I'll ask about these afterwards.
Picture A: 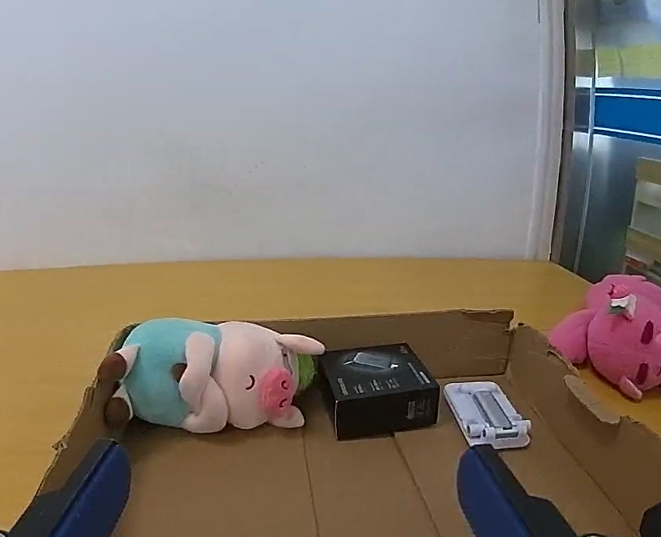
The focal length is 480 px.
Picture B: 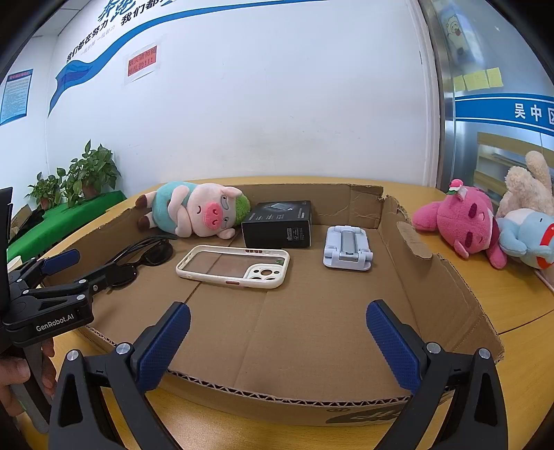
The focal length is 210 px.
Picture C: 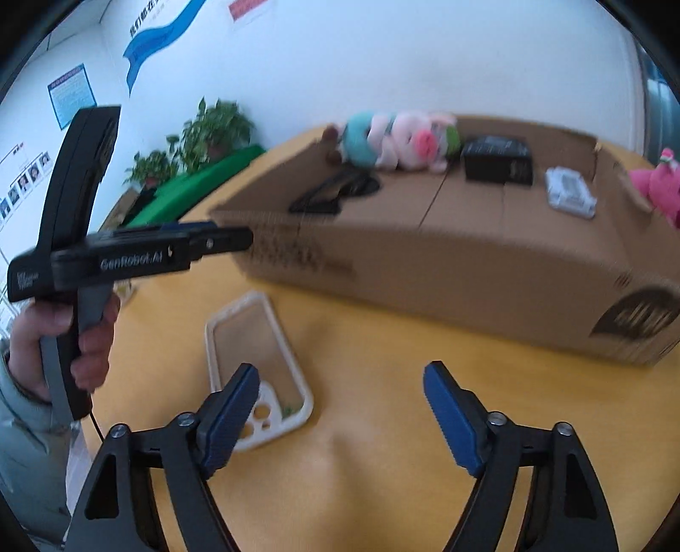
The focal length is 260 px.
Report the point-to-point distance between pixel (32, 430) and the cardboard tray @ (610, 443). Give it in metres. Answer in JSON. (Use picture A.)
{"estimate_m": 0.541}
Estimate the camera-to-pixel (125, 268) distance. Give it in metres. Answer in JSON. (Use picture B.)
{"estimate_m": 0.248}
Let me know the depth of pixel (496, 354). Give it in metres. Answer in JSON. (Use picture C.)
{"estimate_m": 0.153}
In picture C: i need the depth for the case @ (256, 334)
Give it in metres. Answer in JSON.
{"estimate_m": 0.226}
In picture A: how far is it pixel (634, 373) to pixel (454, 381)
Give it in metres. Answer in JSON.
{"estimate_m": 0.231}
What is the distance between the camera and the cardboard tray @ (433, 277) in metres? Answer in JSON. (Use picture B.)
{"estimate_m": 0.160}
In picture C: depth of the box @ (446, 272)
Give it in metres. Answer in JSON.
{"estimate_m": 0.131}
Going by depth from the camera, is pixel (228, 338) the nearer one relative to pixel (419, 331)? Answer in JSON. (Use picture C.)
{"estimate": false}
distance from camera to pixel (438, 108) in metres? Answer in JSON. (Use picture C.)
{"estimate_m": 0.674}
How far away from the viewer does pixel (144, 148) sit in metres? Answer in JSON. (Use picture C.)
{"estimate_m": 1.482}
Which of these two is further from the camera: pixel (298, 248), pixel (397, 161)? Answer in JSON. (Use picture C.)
{"estimate": "pixel (397, 161)"}
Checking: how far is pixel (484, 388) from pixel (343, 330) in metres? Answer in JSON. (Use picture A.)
{"estimate_m": 0.160}
